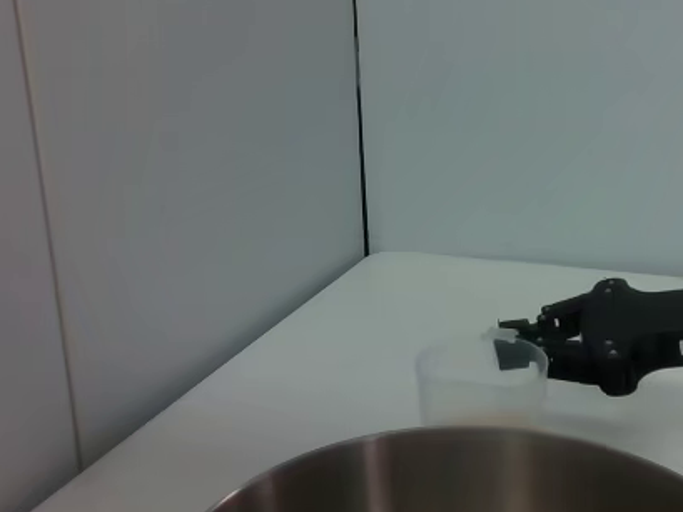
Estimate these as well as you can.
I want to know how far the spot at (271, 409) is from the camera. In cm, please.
67.0 cm
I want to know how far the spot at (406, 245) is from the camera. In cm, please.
94.4 cm
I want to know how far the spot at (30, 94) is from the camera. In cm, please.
54.7 cm
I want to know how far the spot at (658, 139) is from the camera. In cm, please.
81.3 cm
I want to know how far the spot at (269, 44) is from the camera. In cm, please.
75.4 cm
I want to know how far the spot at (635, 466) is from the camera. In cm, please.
40.4 cm
